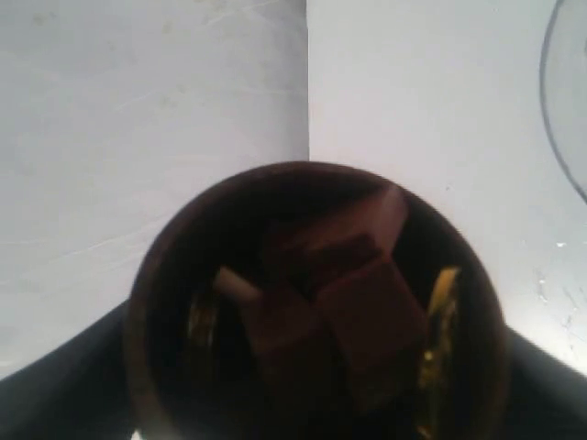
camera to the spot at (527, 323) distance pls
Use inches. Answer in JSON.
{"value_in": 15.9}

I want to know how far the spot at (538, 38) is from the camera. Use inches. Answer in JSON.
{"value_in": 12.1}

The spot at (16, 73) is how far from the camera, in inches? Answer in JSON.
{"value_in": 19.6}

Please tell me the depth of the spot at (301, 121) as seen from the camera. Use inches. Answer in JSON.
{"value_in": 28.0}

